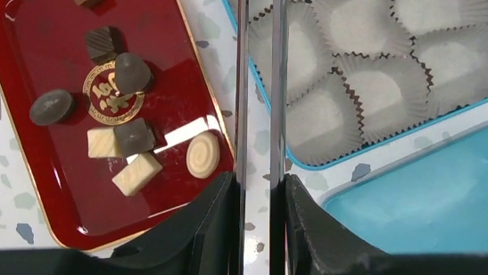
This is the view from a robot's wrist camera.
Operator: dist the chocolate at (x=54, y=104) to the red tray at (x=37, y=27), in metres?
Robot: Going straight from the chocolate at (x=54, y=104) to the red tray at (x=37, y=27) covers 0.079 metres.
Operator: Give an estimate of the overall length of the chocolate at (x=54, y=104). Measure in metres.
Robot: The longest side of the chocolate at (x=54, y=104) is approximately 0.037 metres.
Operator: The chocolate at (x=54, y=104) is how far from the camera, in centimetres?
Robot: The camera is separated from the chocolate at (x=54, y=104) by 28.1 centimetres.
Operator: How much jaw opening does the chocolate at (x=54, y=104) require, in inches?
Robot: Edge to edge, the chocolate at (x=54, y=104) spans 1.0 inches.
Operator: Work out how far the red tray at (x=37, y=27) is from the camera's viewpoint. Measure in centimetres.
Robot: The camera is separated from the red tray at (x=37, y=27) by 30.3 centimetres.
